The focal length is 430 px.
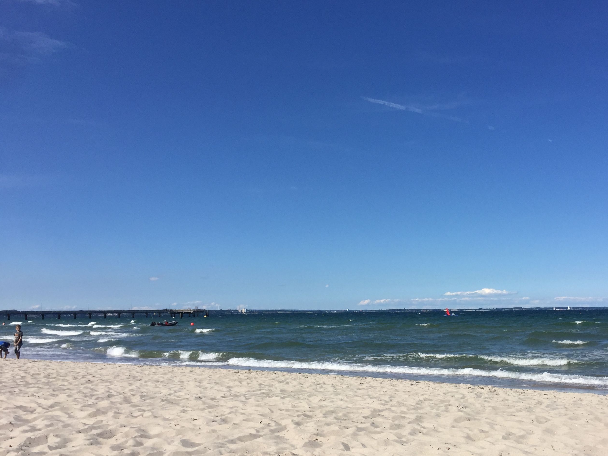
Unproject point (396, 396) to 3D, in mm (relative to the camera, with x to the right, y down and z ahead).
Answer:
(2246, 4092, 10519)

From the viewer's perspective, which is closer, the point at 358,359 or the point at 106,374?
the point at 106,374

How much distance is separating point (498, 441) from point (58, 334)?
4630cm

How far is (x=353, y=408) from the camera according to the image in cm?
877

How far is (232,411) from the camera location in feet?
26.7

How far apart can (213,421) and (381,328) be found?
38462 millimetres

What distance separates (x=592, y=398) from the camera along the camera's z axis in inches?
426

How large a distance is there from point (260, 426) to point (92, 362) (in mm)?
14794

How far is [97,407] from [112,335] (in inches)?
1459

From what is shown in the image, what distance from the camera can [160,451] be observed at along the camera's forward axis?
18.4ft

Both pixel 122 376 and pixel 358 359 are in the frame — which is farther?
pixel 358 359

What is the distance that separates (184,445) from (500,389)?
31.2 feet

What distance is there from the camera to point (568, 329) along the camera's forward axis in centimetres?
3737

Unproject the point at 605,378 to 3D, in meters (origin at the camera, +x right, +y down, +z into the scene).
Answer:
(10.24, 5.14, 14.72)

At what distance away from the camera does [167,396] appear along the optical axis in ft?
31.4

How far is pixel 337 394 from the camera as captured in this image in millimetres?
10573

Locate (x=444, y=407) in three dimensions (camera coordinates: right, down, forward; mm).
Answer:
(2994, 3832, 9215)

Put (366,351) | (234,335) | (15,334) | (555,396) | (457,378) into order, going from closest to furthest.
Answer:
(555,396) < (457,378) < (15,334) < (366,351) < (234,335)

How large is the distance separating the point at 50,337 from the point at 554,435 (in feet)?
138

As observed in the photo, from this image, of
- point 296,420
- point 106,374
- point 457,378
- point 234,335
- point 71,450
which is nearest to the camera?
point 71,450

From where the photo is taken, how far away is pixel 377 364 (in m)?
18.8

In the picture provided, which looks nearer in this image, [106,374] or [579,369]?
[106,374]

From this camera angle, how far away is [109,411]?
299 inches
